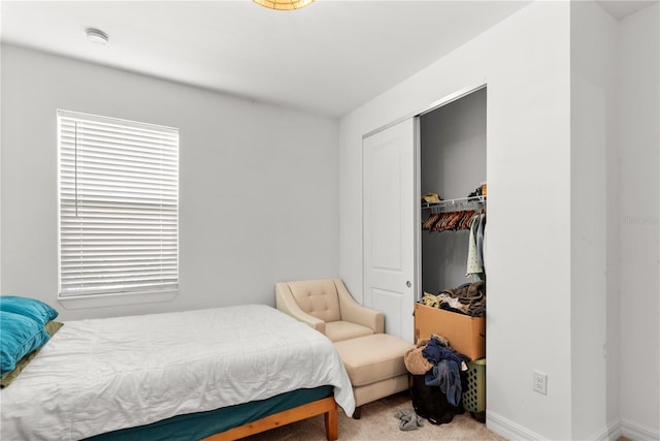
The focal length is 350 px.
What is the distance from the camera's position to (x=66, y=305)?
2746 millimetres

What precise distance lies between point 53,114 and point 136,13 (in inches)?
46.0

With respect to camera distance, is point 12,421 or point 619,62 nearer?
point 12,421

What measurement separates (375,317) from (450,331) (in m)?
0.84

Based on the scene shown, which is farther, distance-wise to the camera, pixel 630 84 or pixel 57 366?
pixel 630 84

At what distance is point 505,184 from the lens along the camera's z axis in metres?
2.26

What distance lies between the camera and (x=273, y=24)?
7.51ft

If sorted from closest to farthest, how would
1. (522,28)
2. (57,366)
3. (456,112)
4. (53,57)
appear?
(57,366) < (522,28) < (53,57) < (456,112)

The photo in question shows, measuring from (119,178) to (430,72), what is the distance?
8.90 feet

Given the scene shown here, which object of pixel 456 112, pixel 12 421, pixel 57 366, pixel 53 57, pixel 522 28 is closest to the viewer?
pixel 12 421

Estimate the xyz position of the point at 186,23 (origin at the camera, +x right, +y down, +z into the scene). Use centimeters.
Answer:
(-93, -128, 228)

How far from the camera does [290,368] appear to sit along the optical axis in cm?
209

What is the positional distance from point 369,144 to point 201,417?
2720mm

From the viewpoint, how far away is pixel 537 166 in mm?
2082

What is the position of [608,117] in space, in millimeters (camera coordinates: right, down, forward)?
(1753, -648, 2209)

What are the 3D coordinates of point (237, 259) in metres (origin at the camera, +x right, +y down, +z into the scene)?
(-0.90, 0.38, 3.44)

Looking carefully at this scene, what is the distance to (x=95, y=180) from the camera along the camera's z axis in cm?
286

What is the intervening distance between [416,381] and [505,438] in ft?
2.00

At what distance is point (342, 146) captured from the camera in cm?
402

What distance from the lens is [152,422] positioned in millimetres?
1732

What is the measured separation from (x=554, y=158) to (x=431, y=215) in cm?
145

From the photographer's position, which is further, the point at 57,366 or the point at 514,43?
the point at 514,43

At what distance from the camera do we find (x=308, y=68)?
2895 mm
